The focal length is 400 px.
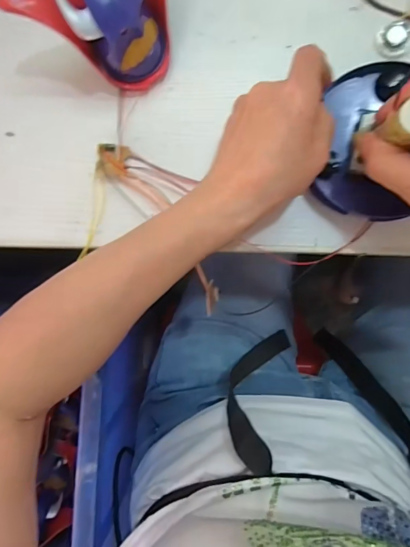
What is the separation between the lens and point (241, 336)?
0.484m

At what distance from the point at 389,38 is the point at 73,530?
472 millimetres

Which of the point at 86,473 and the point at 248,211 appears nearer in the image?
the point at 248,211

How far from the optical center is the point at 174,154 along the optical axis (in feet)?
1.064

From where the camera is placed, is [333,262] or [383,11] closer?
[383,11]

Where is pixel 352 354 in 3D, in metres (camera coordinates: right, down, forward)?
(0.188, 0.103, 0.518)

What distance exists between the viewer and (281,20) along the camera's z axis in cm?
31.6

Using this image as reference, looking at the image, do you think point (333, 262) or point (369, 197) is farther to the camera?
point (333, 262)

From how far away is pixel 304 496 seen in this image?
0.972ft

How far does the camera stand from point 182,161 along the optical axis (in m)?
0.326

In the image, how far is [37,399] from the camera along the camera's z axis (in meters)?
0.241

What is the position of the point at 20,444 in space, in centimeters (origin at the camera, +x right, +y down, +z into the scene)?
(-10.8, 10.0, 23.3)

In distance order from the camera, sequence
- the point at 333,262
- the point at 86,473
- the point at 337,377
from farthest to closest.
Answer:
the point at 333,262 > the point at 337,377 > the point at 86,473

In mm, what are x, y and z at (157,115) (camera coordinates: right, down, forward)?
(-39, -129, 319)

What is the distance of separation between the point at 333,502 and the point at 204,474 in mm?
112

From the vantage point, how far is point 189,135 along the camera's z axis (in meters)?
0.325

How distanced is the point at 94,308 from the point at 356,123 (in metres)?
0.228

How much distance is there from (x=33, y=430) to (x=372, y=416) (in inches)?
14.40

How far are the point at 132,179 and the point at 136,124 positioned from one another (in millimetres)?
47

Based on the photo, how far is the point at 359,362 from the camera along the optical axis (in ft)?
1.660

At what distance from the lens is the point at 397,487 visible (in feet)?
1.149

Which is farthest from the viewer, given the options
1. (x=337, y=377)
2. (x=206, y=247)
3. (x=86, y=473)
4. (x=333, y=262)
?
(x=333, y=262)

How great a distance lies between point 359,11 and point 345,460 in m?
0.367
